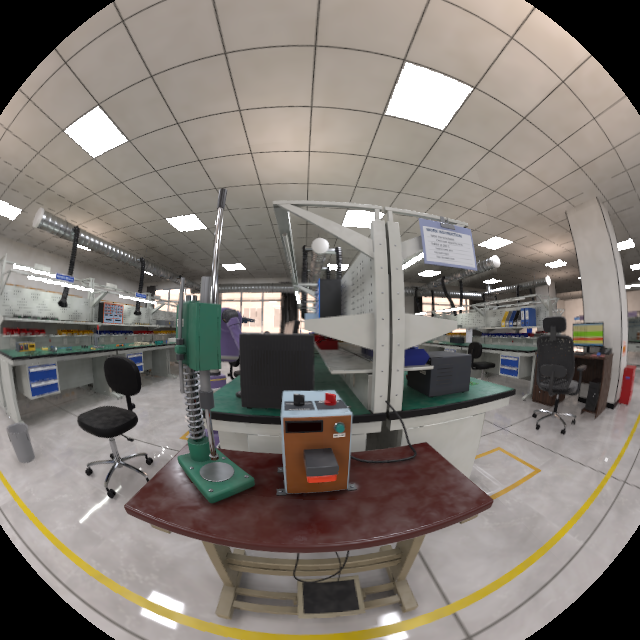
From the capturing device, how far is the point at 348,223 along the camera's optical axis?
3.612m

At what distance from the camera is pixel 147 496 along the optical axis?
0.299 meters

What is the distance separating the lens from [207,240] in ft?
13.497

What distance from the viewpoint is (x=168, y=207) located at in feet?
8.627

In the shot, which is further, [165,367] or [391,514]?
[165,367]

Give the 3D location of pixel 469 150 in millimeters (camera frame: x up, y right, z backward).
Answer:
(1718, 1516, -1513)

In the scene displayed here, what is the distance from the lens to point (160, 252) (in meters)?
4.423

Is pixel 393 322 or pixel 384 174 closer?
pixel 393 322

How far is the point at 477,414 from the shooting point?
870mm

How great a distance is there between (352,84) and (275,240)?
3.540 m

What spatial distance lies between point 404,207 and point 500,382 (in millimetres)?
3898

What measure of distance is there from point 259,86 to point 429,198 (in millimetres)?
2507

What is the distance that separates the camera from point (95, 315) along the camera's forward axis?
8.149 ft

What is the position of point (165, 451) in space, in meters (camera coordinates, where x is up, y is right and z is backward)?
(-1.164, -1.367, -1.465)

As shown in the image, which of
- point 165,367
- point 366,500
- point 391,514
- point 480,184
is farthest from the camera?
point 165,367

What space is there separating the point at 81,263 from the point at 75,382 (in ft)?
15.698

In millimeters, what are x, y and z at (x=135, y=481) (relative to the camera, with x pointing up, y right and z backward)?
(-1141, -1304, -946)

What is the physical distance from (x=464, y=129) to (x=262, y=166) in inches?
83.57

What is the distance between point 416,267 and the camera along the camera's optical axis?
6079 mm

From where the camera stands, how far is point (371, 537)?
0.278m

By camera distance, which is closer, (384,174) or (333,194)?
(384,174)

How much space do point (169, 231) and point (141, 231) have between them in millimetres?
609

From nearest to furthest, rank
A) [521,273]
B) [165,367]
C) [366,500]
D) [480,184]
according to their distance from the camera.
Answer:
[366,500], [480,184], [165,367], [521,273]
